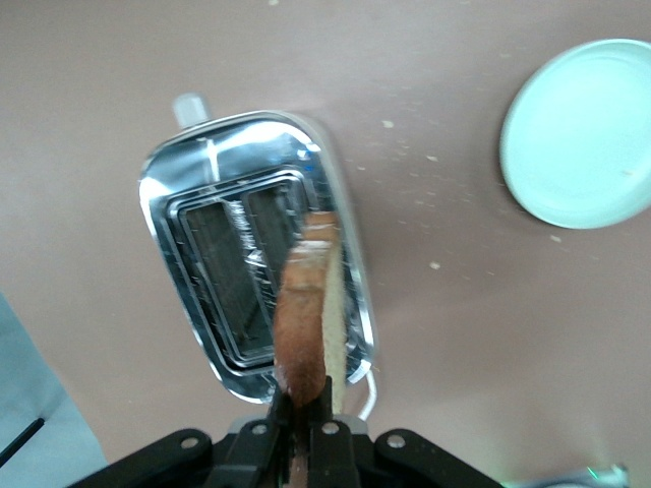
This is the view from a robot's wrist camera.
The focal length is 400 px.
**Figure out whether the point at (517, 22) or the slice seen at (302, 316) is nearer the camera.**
the slice seen at (302, 316)

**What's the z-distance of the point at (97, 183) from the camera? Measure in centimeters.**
48.5 cm

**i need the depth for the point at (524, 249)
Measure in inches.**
19.3 in

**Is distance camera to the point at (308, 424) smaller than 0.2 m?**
yes

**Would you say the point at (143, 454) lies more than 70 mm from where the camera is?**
yes

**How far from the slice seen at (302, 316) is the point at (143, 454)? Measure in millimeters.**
62 mm

